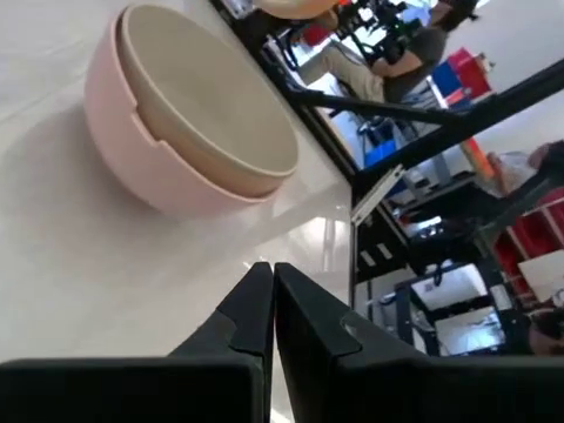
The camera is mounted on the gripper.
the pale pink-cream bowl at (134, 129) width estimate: 15 centimeters.
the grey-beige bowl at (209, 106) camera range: 37 centimeters.
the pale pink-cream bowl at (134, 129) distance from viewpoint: 23 centimeters.
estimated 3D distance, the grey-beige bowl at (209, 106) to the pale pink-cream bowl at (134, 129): 15 centimeters.
